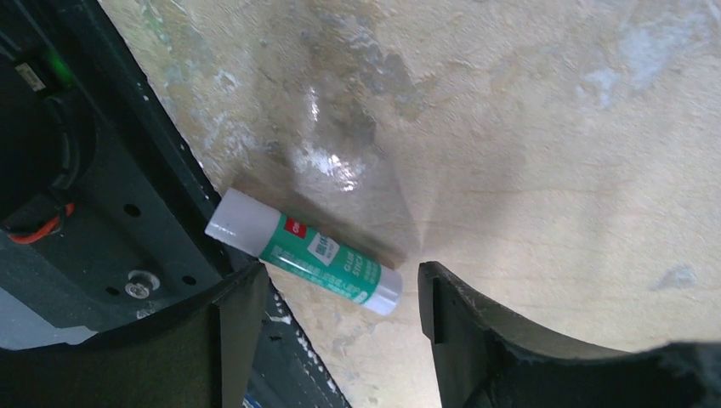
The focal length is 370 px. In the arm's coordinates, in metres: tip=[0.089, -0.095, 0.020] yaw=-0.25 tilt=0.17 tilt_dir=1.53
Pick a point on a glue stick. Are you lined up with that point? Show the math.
Glue stick: pixel (248, 225)
Spot straight below the gripper: (346, 269)
Offset right in the image: about -0.034 m
Offset up in the image: about 0.024 m
Image right, in the arm's axes = (cos(yaw), sin(yaw)) = (cos(-0.25), sin(-0.25)) = (0.969, -0.247)
Image up, in the arm's axes = (-sin(yaw), cos(yaw)) = (0.247, 0.969)
Move = offset right * image right + offset up * image up = -0.034 * (0.969, -0.247) + 0.024 * (0.247, 0.969) = (-0.027, 0.032) m
New position = tip + move = (0.089, -0.095) + (-0.027, 0.032) = (0.062, -0.063) m
Distance to move = sqrt((-0.027)^2 + 0.032^2) = 0.042 m
Lined up (within 0.02 m)? 0.042 >= 0.02, so no
